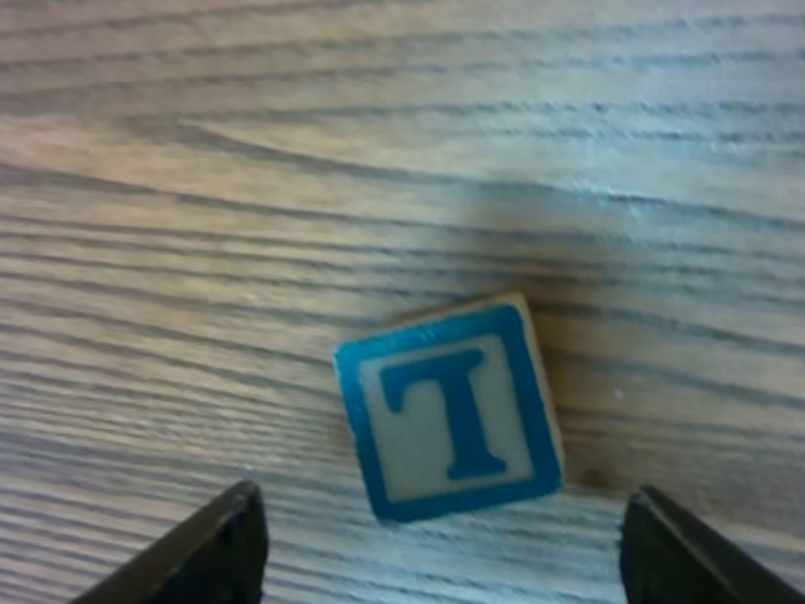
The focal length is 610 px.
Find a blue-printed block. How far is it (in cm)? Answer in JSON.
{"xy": [439, 378], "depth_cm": 8.9}
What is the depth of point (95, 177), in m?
0.13
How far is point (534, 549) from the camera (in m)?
0.12
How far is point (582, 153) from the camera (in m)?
0.12
